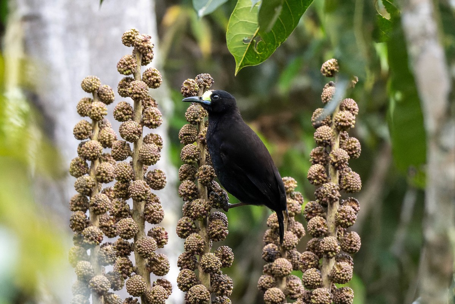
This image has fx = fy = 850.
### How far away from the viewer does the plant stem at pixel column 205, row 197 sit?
37.2 inches

